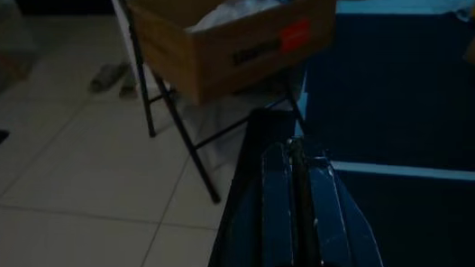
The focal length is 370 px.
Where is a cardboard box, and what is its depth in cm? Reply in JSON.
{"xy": [217, 61], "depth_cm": 78.6}
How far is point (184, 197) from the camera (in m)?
1.118
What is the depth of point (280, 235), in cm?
7.0
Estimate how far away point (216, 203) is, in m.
1.091
